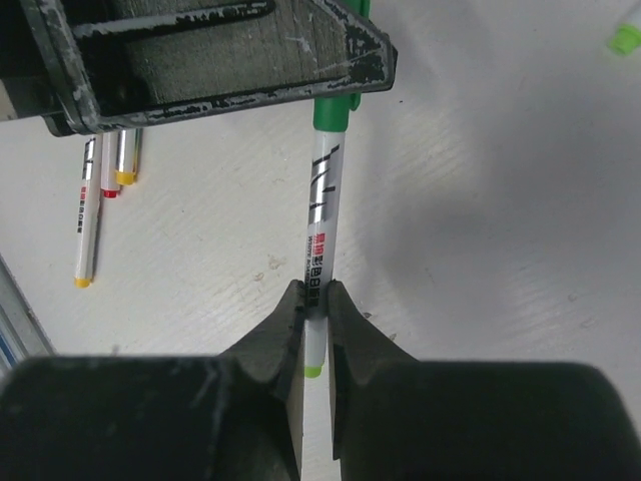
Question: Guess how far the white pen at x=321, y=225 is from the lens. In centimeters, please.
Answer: 13.2 centimeters

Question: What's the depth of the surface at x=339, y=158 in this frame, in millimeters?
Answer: 126 millimeters

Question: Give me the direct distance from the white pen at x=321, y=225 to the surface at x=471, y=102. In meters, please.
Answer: 0.081 meters

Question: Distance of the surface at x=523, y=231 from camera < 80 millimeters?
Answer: no

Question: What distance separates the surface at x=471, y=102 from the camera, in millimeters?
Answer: 154 millimeters

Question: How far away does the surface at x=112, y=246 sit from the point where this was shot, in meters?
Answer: 0.242 meters

